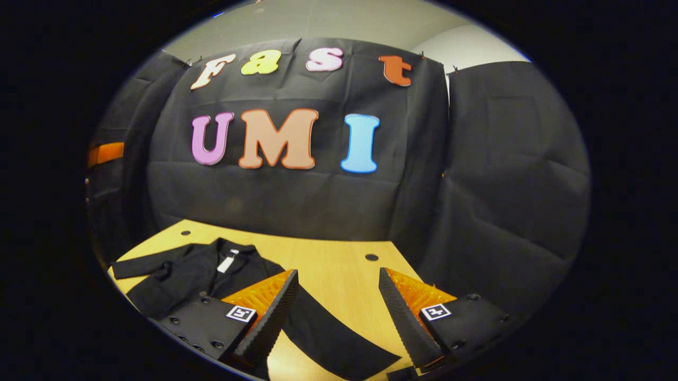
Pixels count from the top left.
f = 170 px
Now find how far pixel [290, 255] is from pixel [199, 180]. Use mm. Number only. 663
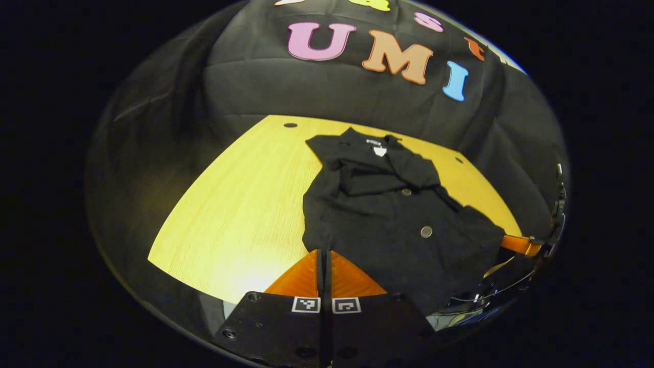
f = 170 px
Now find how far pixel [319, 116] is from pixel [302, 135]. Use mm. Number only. 274
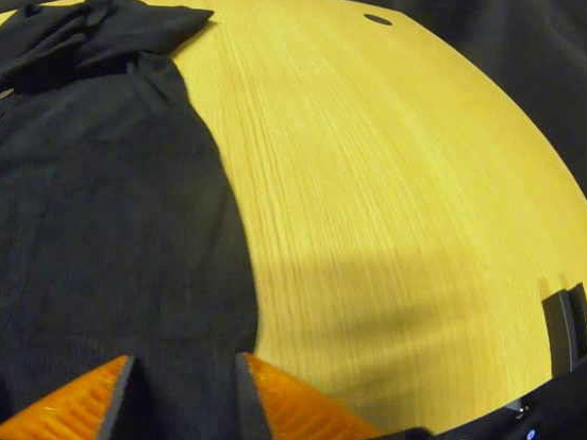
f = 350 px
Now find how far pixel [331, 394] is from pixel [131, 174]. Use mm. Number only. 165
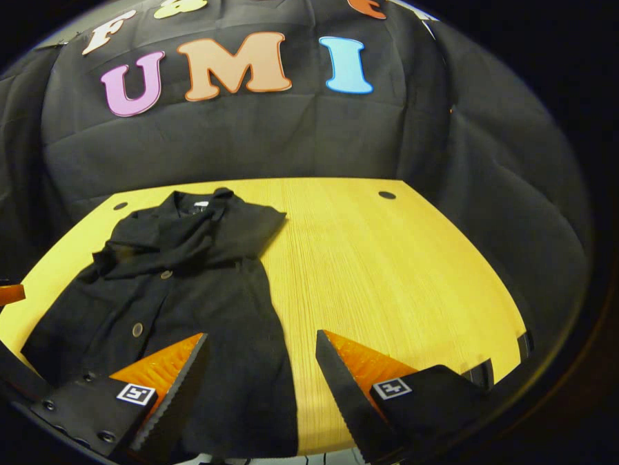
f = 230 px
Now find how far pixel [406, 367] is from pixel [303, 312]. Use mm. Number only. 188
